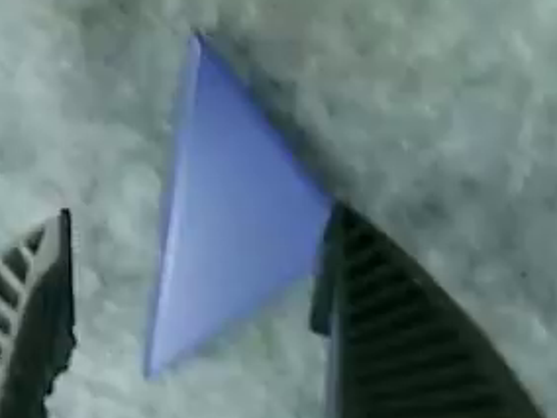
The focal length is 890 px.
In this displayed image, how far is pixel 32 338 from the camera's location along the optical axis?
0.332 feet

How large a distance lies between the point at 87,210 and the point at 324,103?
0.046 m

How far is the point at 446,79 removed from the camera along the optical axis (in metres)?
0.154

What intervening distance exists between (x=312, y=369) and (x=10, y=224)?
6.2cm

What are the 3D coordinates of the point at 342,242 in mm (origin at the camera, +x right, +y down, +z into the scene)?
(8, 4, 119)

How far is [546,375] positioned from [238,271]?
6.6 centimetres

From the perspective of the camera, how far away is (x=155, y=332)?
156 mm

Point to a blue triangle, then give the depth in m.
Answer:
(228,220), 0.150 m

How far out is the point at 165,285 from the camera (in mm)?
152

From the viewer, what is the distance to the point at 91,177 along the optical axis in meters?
0.155

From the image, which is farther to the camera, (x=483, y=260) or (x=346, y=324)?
(x=483, y=260)

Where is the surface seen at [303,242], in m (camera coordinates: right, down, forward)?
(0.004, 0.006, 0.153)

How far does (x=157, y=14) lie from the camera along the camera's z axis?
0.473ft

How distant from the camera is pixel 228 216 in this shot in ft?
0.491

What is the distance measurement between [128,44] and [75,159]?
0.076 ft

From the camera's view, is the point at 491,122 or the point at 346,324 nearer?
the point at 346,324

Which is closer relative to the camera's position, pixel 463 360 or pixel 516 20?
pixel 463 360

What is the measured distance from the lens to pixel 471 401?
0.095 metres
